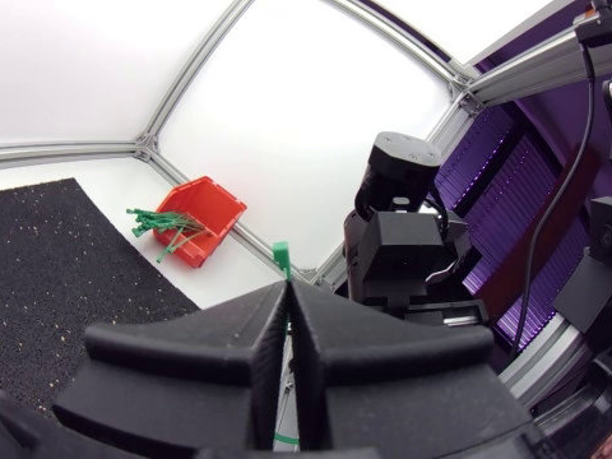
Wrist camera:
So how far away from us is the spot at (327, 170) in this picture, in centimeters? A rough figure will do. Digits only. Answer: 80
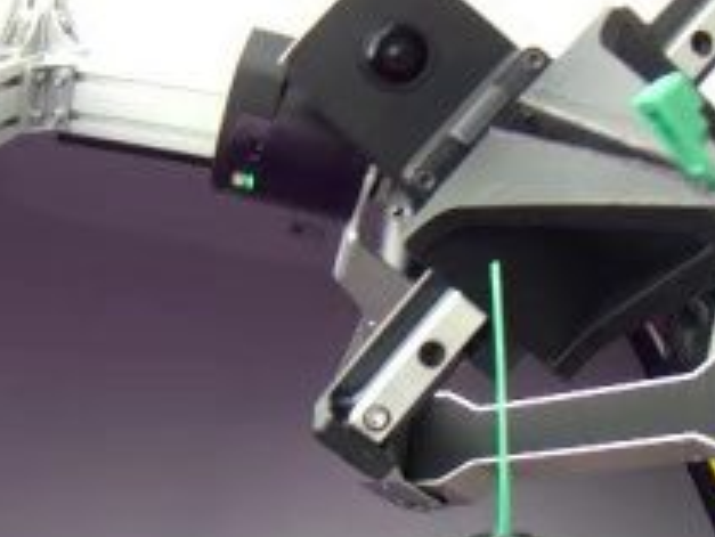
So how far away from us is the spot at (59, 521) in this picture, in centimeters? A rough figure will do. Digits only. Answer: 146
